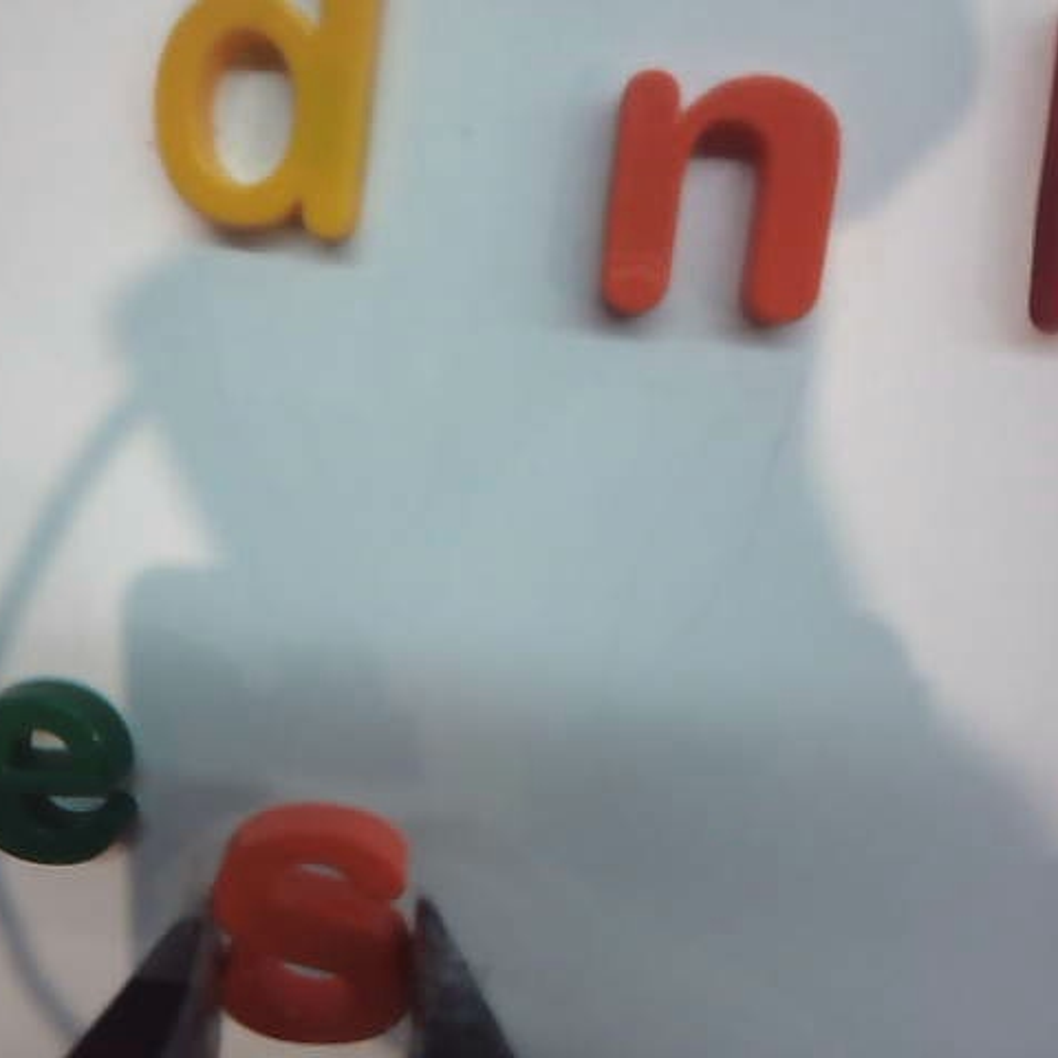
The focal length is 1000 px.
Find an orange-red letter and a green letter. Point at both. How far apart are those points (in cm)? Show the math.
Orange-red letter: at (774, 122), depth ≈ 9.9 cm
Green letter: at (9, 776), depth ≈ 13.1 cm
Offset across the image ≈ 11.4 cm
Depth offset = 13.1 − 9.9 = 3.2 cm
Distance = √(offset across the image² + depth offset²) = √(11.4² + 3.2²) = 11.8 cm
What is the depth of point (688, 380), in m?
0.111
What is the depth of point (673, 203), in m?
0.102
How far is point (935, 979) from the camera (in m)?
0.122
